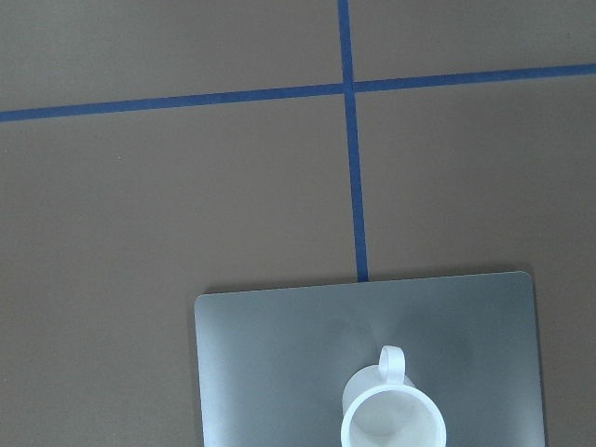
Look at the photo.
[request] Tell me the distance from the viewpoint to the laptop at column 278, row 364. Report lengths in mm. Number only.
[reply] 396
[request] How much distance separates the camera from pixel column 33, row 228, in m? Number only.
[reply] 0.416
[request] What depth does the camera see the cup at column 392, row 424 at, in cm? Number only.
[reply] 38.4
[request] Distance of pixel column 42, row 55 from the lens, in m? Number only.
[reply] 0.417
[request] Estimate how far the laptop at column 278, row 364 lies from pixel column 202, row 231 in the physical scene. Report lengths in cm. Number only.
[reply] 14.3
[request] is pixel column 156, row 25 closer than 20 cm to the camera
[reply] Nope
